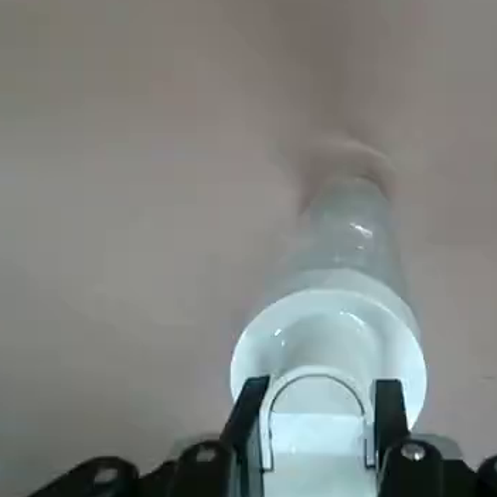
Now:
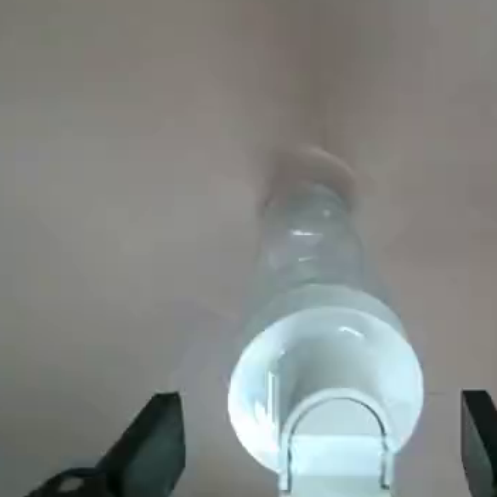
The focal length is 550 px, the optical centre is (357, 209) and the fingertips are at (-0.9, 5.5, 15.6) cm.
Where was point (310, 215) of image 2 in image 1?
[338, 207]
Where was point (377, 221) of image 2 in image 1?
[416, 211]
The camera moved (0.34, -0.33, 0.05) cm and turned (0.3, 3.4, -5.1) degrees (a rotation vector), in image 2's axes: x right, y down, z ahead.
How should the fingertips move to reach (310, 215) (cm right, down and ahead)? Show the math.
Match in image 1: (338, 207)
Lens distortion: small
Corrected for the turn = (338, 207) rotated by (-0.3, -3.4, 5.1) degrees = (305, 207)
Shift in y = 207 − 215 = -8 px, too small to triangulate
Depth by eye ≈ 31.2 cm
Right of the camera = (x − centre x) × depth ÷ focal length = (310 − 357) × 31.2 ÷ 550 = -2.7 cm
Down from the camera = (y − centre y) × depth ÷ focal length = (215 − 209) × 31.2 ÷ 550 = 0.3 cm
From the fingertips = (right, down, depth) − fingertips = (-2.7, 0.3, 31.2) − (-0.9, 5.5, 15.6) = (-1.8, -5.2, 15.6) cm
Between the fingers? no
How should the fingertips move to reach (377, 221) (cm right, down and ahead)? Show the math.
Match in image 1: (416, 211)
Lens distortion: small
Corrected for the turn = (416, 211) rotated by (-0.3, -3.4, 5.1) degrees = (383, 218)
Shift in x = 383 − 377 = 6 px, too small to triangulate
Depth by eye ≈ 38.9 cm
Right of the camera = (x − centre x) × depth ÷ focal length = (377 − 357) × 38.9 ÷ 550 = 1.4 cm
Down from the camera = (y − centre y) × depth ÷ focal length = (221 − 209) × 38.9 ÷ 550 = 0.8 cm
From the fingertips = (right, down, depth) − fingertips = (1.4, 0.8, 38.9) − (-0.9, 5.5, 15.6) = (2.3, -4.7, 23.3) cm
Between the fingers? no
